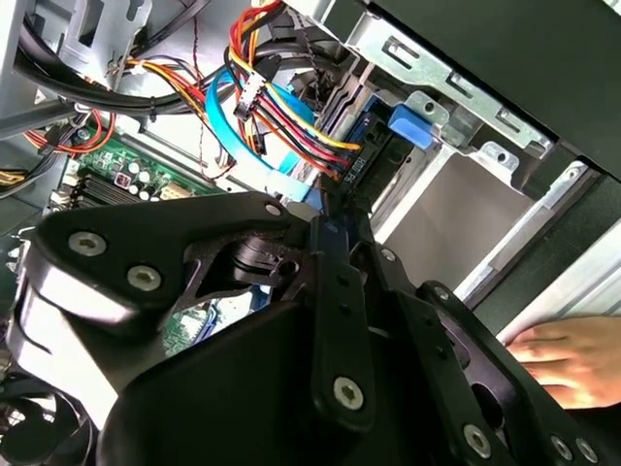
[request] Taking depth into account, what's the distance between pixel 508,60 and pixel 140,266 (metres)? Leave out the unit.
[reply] 0.123
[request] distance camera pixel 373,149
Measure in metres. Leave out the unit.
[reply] 0.152
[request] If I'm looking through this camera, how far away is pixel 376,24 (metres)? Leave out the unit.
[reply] 0.120
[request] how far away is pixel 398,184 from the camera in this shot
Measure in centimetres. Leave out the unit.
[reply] 16.2
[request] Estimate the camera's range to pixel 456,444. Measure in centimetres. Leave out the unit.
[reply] 6.3
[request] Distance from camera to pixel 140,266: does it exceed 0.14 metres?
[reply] nope
